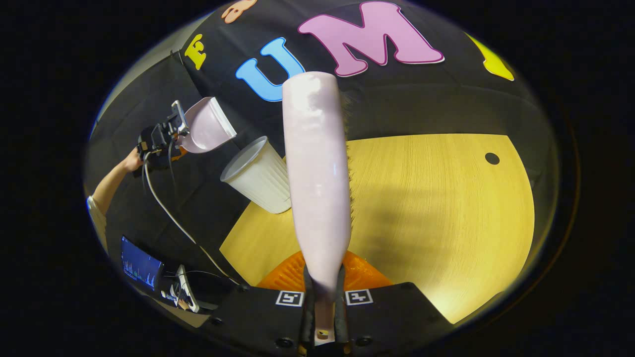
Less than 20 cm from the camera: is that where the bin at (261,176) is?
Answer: nope
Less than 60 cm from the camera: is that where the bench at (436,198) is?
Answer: yep
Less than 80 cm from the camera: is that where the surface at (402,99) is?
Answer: yep
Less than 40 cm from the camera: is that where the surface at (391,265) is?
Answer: yep
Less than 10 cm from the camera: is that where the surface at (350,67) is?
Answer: nope
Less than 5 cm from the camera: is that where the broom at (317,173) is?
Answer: nope
